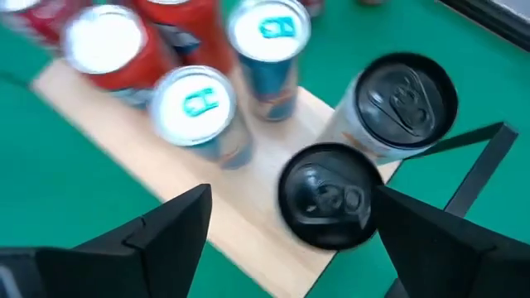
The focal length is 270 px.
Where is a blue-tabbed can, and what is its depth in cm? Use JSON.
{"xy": [195, 114], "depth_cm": 16.9}
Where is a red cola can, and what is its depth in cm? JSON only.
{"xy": [114, 48], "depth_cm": 19.0}
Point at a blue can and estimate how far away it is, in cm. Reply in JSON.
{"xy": [269, 23], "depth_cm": 17.9}
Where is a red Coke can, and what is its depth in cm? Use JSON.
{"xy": [36, 17], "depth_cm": 20.9}
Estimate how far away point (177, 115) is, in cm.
17.0
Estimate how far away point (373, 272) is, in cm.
30.9
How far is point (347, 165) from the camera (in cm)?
13.7
